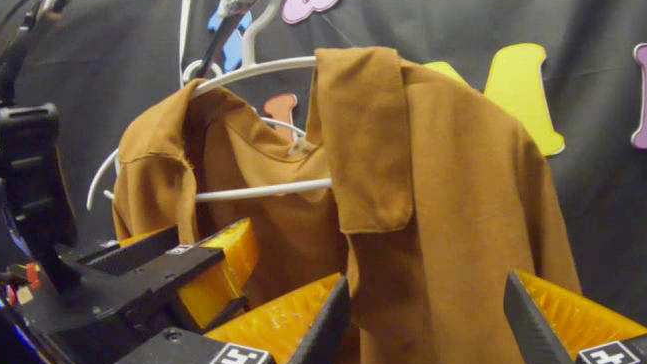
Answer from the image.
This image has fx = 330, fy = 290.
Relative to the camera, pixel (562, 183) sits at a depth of 59.7 cm.
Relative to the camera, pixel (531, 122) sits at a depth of 60.5 cm.
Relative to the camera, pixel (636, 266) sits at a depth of 51.9 cm.
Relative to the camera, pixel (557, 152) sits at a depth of 58.5 cm.
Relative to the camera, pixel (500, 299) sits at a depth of 17.6 cm.
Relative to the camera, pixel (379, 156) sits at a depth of 20.5 cm.
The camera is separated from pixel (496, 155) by 18.0 cm.
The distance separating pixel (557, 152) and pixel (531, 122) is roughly 10.4 cm.
